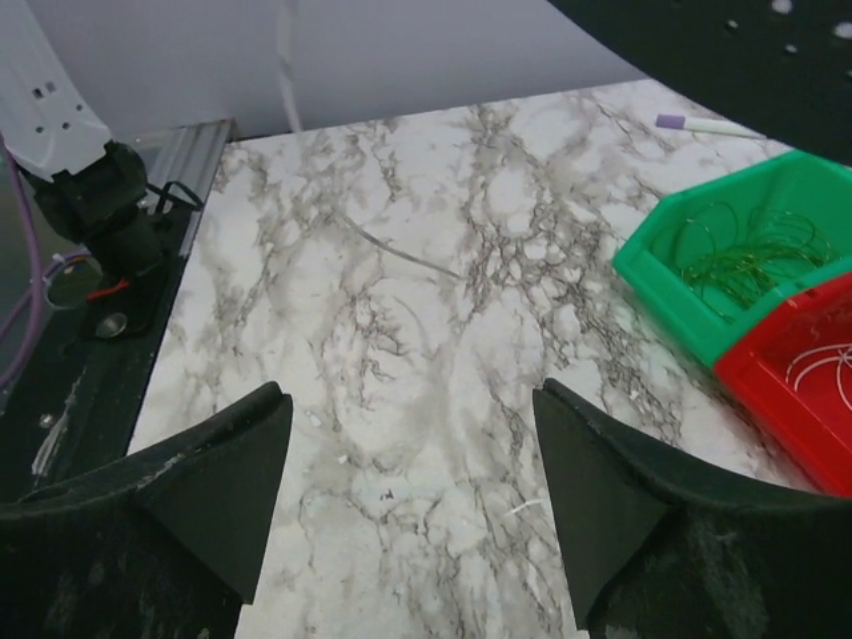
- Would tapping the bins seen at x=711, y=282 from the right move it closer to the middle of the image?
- Yes
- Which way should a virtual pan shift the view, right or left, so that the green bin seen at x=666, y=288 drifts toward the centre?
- Right
